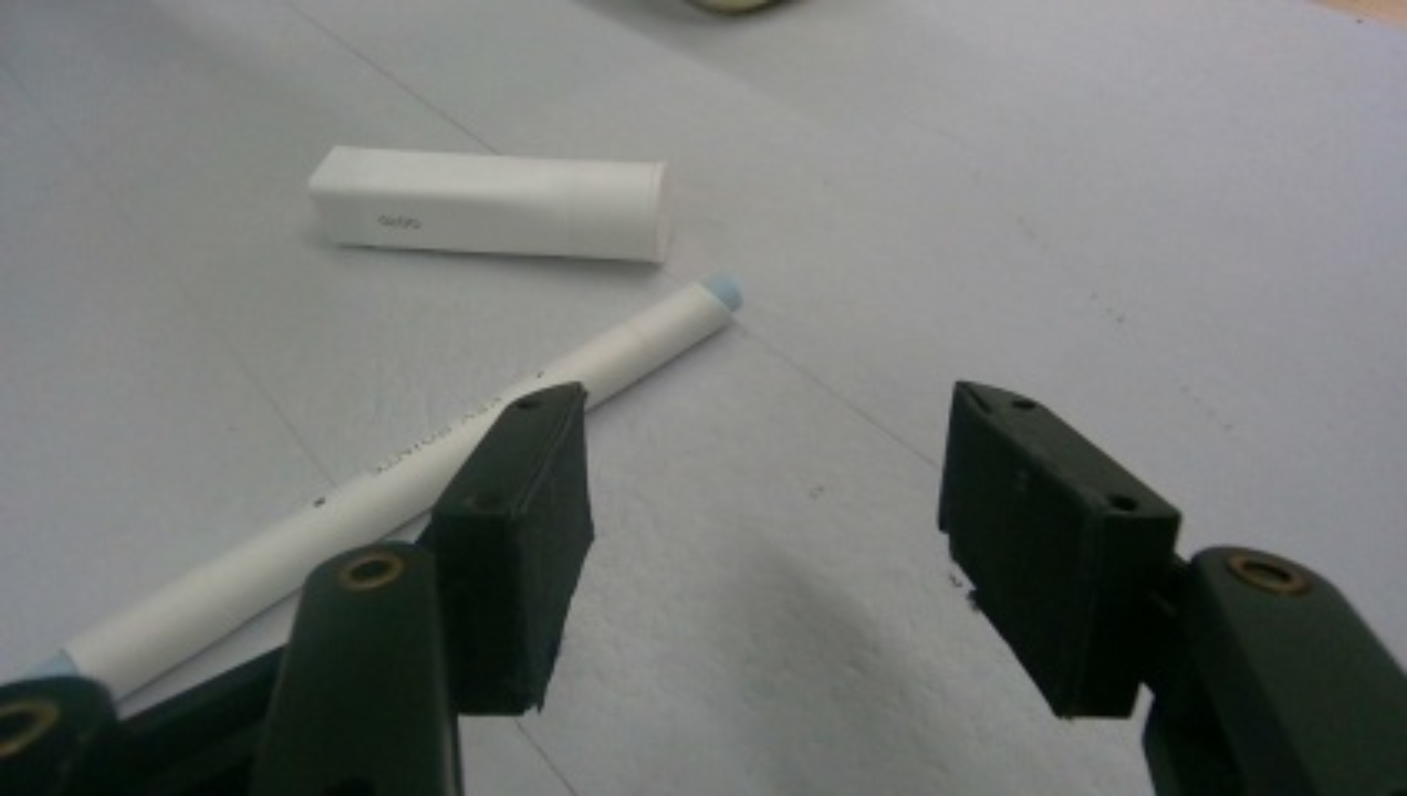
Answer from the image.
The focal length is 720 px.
(1) Should the operator aim the camera further right or left to frame the white eraser in the middle?
Solution: left
(2) Does dragging the white eraser rightward take it away from the middle of the image?
Solution: no
(3) To put the thin white tube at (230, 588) at the image centre by sliding the object itself, should it move left or right?
Solution: right
(4) If y increases upward from the bottom of the image, is the y of the thin white tube minus the y of the white eraser negative or positive?
Solution: negative
